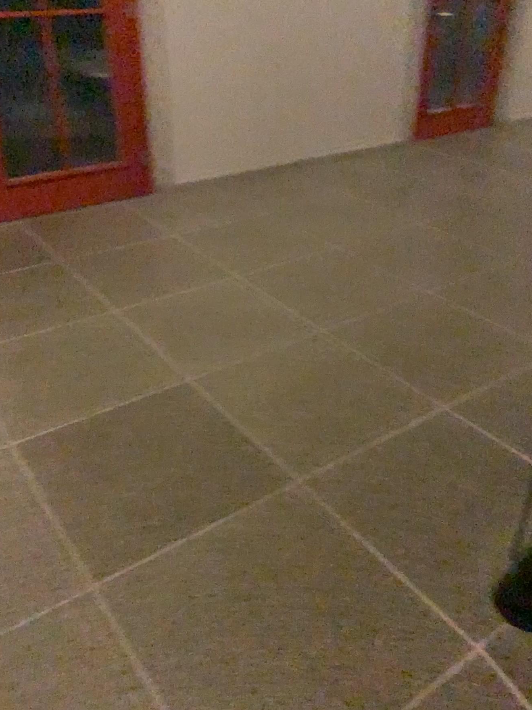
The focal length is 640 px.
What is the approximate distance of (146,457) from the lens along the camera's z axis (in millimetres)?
2093

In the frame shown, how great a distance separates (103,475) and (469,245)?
2.55 m

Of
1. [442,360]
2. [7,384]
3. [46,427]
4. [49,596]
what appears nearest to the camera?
[49,596]

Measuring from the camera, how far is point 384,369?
8.34 feet

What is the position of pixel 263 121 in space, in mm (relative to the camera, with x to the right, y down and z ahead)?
(-13, -1672, 4586)

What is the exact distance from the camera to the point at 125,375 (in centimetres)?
249

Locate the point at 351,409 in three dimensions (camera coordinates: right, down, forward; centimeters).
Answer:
(31, 20, 233)

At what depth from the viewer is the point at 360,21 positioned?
15.8 ft

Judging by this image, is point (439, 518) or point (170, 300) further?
point (170, 300)

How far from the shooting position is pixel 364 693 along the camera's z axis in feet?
4.67

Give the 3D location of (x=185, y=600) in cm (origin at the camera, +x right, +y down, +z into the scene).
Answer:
(-20, 62, 163)

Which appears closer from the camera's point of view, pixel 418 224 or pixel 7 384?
pixel 7 384

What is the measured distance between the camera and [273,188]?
14.7 ft

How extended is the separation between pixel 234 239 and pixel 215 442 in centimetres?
181

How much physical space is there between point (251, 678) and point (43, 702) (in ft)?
1.49

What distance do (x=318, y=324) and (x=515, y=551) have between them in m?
1.34

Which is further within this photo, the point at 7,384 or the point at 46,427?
the point at 7,384

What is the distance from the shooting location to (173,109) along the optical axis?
415cm

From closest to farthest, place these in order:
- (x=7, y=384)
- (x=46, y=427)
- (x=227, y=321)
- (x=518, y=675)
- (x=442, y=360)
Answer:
(x=518, y=675), (x=46, y=427), (x=7, y=384), (x=442, y=360), (x=227, y=321)

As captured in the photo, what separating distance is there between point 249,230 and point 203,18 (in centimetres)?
141

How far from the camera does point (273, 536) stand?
1.81 metres

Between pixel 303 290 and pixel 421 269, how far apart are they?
2.24ft

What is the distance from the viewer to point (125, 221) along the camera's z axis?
12.9ft
